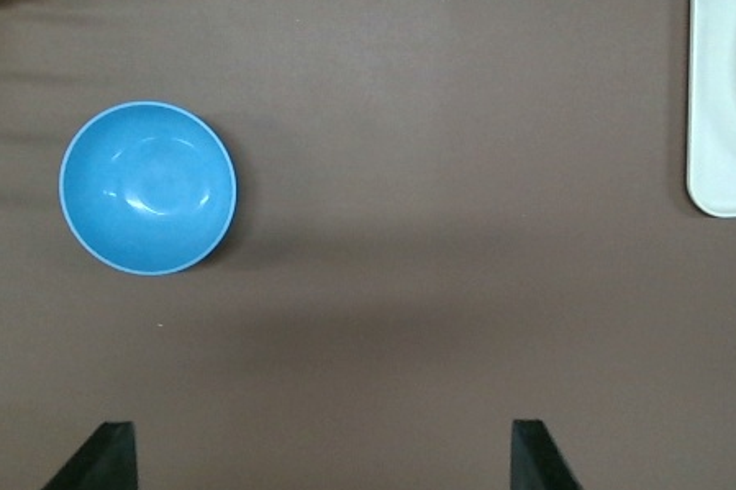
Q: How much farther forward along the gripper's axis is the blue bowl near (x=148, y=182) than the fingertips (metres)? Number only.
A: 0.366
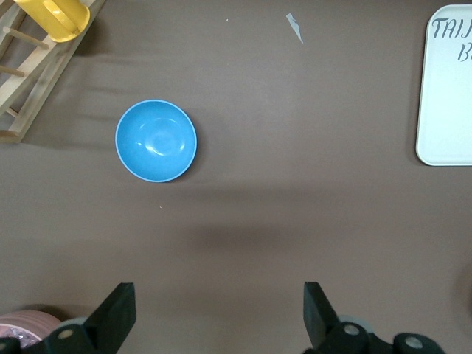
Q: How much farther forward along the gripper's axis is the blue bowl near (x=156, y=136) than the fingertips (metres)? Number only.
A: 0.352
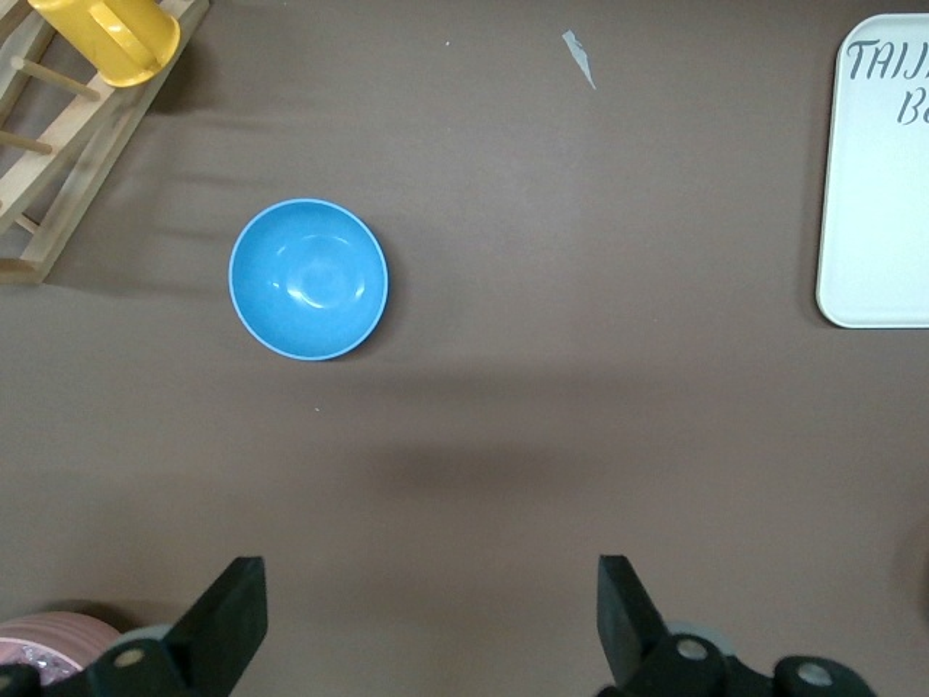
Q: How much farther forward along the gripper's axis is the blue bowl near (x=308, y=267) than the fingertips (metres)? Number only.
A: 0.354
